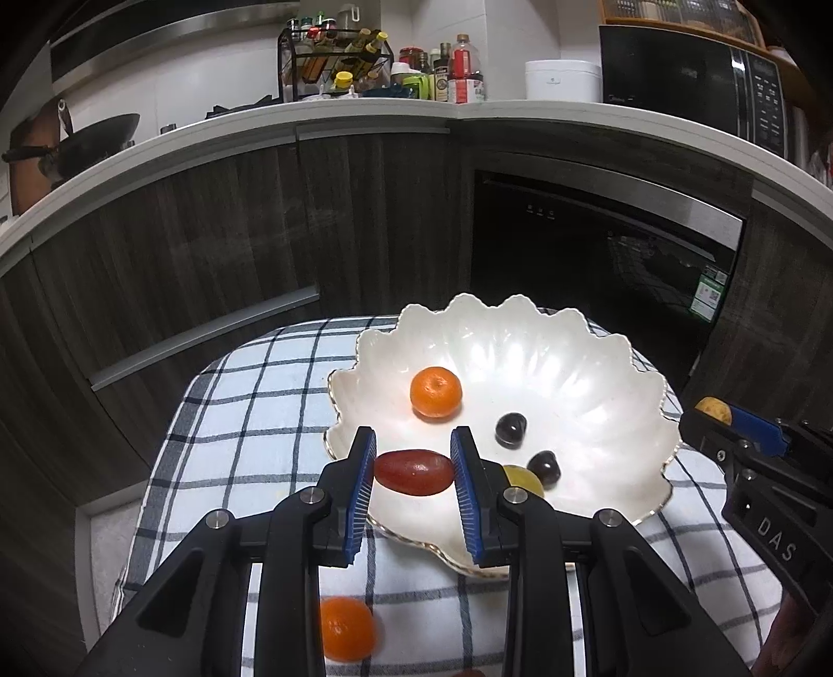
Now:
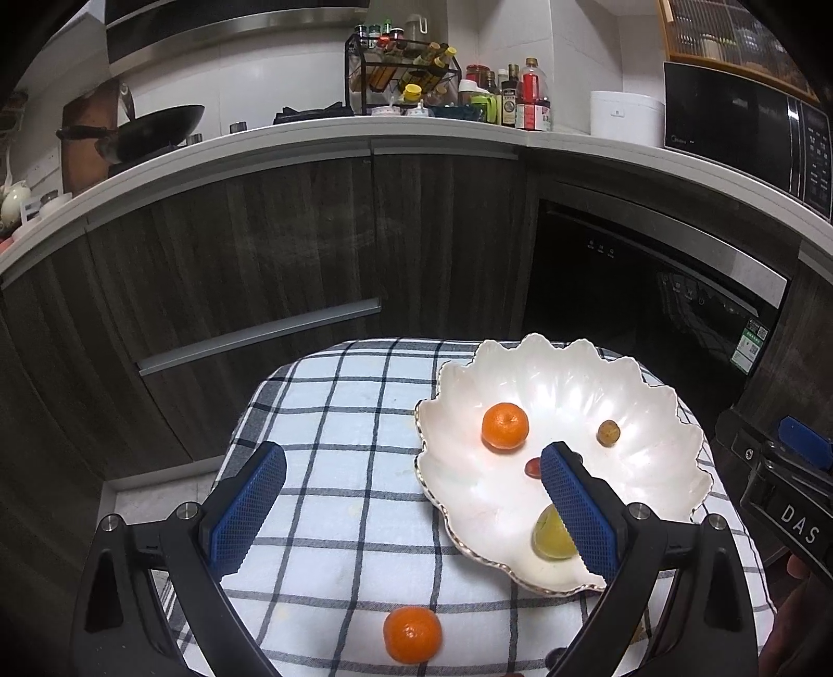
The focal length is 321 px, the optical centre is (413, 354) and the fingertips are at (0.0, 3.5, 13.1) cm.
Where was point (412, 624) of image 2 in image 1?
[337, 618]
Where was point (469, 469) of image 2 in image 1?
[399, 442]
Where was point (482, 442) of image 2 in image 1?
[413, 411]
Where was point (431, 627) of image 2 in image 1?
[362, 621]
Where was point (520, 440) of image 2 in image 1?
[454, 405]
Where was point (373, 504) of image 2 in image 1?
[299, 488]
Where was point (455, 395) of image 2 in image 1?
[378, 363]
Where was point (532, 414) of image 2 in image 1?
[467, 376]
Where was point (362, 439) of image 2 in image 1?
[288, 421]
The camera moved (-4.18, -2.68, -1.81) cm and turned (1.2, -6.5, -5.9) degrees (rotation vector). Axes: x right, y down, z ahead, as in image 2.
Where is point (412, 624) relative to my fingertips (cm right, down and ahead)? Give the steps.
In image 1: (337, 618)
Lens distortion: too large to triangulate
Estimated depth ≈ 14.6 cm
Right of the camera ≈ 0.0 cm
Down from the camera ≈ 16.7 cm
Offset = (right, down, depth) − fingertips = (0.0, 16.7, 14.6) − (0.0, 3.5, 13.1) = (0.0, 13.2, 1.5) cm
Between the fingers? no
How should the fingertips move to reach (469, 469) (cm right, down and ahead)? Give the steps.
In image 1: (399, 442)
Lens distortion: too large to triangulate
Estimated depth ≈ 28.1 cm
Right of the camera ≈ 5.3 cm
Down from the camera ≈ 10.7 cm
Offset = (right, down, depth) − fingertips = (5.3, 10.7, 28.1) − (0.0, 3.5, 13.1) = (5.3, 7.2, 15.0) cm
Between the fingers? no
